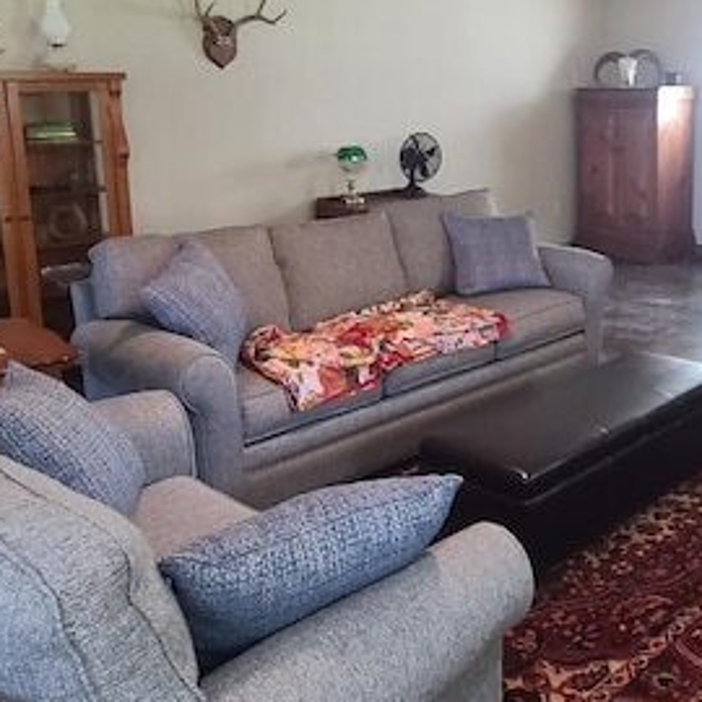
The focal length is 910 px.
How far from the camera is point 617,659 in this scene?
2.35 meters

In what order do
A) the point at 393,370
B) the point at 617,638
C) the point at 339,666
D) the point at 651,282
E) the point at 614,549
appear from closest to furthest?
the point at 339,666 < the point at 617,638 < the point at 614,549 < the point at 393,370 < the point at 651,282

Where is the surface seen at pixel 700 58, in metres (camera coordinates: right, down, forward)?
(2.91, -2.44, 7.00)

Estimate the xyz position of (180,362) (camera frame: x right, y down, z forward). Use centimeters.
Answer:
(-50, 2, 295)

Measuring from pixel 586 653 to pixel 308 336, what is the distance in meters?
1.63

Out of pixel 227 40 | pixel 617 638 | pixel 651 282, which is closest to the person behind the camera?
pixel 617 638

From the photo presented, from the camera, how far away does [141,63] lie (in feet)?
16.5

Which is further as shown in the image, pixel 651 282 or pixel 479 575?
pixel 651 282

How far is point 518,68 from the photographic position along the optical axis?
7.01m

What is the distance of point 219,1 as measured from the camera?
17.2ft

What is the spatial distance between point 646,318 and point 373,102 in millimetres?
2327

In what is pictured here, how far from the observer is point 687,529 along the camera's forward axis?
2.93 metres

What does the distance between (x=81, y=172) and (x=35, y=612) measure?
12.5 feet

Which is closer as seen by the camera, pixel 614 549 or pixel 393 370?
pixel 614 549

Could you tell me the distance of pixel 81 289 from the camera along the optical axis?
365 cm

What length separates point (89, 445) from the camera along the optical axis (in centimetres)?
211

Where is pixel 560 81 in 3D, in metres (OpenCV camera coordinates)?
(1.79, -2.31, 7.40)

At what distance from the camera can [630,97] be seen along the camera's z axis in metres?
6.90

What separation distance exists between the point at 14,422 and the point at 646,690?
5.16 ft

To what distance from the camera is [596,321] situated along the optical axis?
4.24 metres

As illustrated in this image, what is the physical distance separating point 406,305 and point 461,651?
8.52 feet

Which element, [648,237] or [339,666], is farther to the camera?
[648,237]

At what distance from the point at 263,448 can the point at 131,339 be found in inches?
22.9
